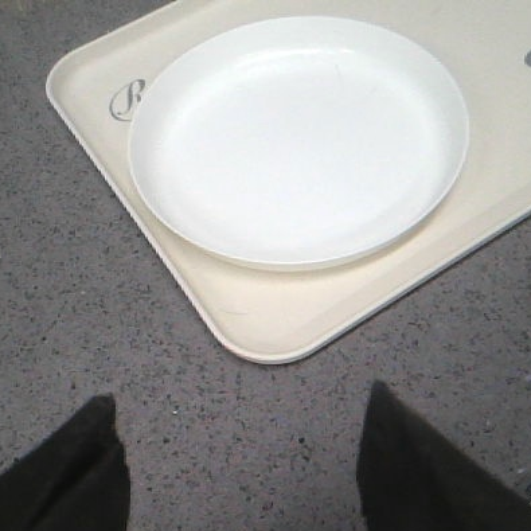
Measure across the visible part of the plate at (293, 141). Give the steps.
Physical span ≈ 18.2 cm
Opposite edges: (129, 143), (467, 143)
Apparent span = 467 - 129 = 338 px
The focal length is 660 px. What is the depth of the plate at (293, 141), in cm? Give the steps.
Distance = focal length · physical span / apparent span = 660 · 18.2 / 338 = 35.5 cm
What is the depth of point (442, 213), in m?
0.340
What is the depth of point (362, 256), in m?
0.322
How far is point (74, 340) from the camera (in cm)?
32.6
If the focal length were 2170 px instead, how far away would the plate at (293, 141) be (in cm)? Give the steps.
Distance = focal length · physical span / apparent span = 2170 · 18.2 / 338 = 116.8 cm
